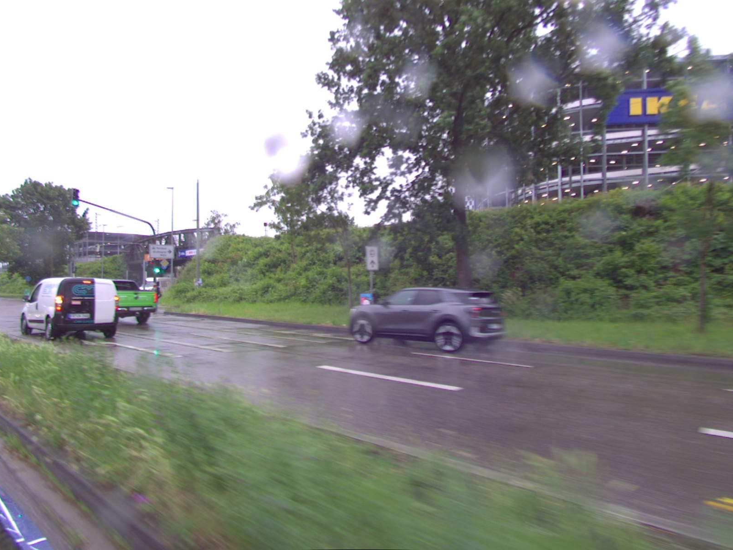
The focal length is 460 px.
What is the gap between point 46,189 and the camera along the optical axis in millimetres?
67601

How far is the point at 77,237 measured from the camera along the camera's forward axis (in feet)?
244

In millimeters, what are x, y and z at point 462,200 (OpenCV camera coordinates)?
(4705, -3525, 22301)

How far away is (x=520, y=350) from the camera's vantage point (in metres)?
11.6

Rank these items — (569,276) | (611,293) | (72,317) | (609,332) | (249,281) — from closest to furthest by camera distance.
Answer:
(72,317)
(609,332)
(611,293)
(569,276)
(249,281)

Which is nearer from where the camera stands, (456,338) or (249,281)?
(456,338)

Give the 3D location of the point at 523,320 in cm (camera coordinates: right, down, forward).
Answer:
(364, 101, 1064)

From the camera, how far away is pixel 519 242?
82.5ft

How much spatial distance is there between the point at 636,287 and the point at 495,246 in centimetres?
861

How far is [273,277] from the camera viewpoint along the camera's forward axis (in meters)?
37.3

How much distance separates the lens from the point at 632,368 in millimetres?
11187

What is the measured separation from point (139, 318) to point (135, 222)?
39.0 ft

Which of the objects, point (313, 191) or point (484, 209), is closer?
point (313, 191)

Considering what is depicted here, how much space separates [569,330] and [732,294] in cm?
715

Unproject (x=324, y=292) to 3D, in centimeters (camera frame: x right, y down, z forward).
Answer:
(-247, 97, 2696)

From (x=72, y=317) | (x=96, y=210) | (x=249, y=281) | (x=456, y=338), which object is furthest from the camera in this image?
(x=249, y=281)

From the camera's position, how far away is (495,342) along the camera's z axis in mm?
10249

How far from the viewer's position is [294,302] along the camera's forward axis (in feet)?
90.0

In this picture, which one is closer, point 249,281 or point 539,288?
point 539,288

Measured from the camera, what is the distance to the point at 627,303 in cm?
1864

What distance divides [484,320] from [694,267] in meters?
13.1

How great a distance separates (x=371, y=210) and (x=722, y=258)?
45.4 feet

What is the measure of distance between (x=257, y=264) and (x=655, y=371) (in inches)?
1367
